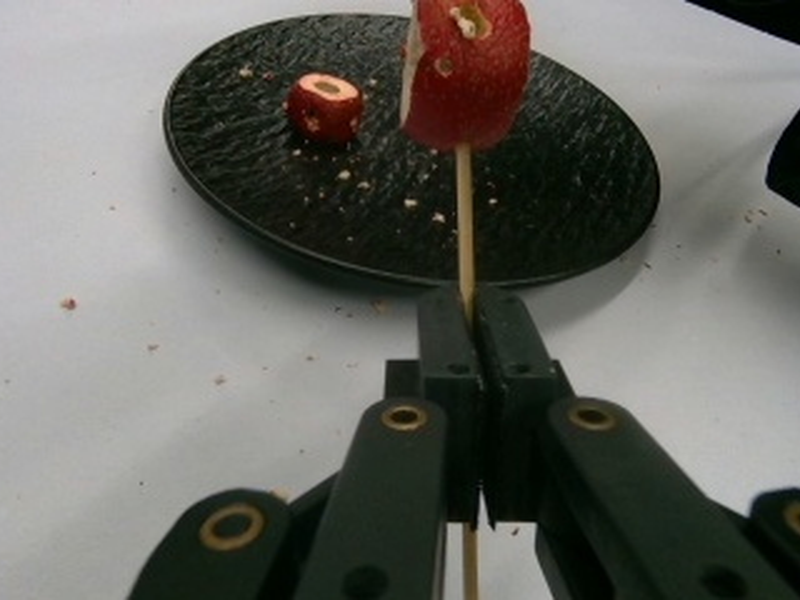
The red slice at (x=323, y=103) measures 3.1cm across.
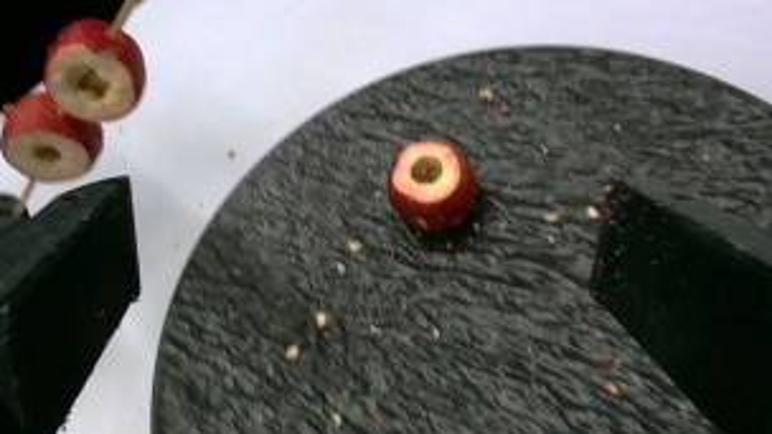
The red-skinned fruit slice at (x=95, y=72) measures 2.8cm across.
